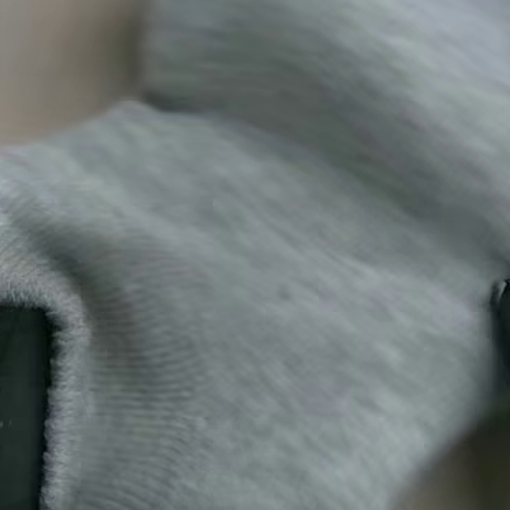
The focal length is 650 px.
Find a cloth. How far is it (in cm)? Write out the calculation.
Location: (365, 136)
Edge pixels: (21, 147), (439, 452)
Apparent span = sqrt((439 - 21)**2 + (452 - 147)**2) = 517 px
Real span ~ 7.7 cm
Distance from the camera = focal length * real span / apparent span = 650 * 7.7 / 517 = 9.7 cm
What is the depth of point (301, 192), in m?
0.10
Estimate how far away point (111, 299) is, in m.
0.09
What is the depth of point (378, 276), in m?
0.10
